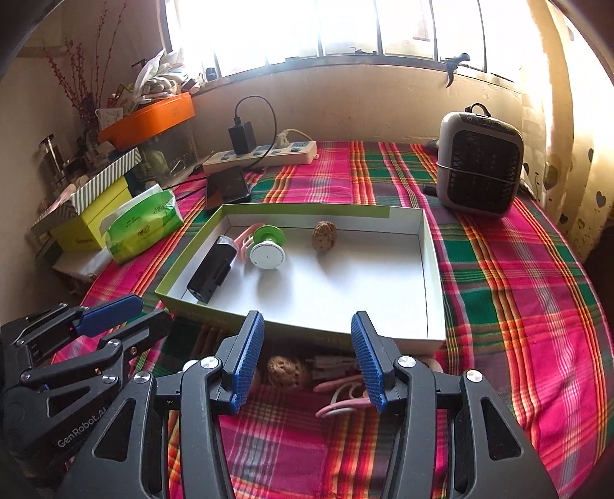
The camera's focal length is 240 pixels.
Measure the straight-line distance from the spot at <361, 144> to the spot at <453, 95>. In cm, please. My estimate is 28.1 cm.
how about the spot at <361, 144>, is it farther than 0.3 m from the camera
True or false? True.
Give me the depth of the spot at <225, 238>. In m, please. 0.227 m or so.
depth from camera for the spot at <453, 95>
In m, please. Maybe 0.379 m.
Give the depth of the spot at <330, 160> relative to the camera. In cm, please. That's 43.2 cm.
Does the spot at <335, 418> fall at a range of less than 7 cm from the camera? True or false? False.
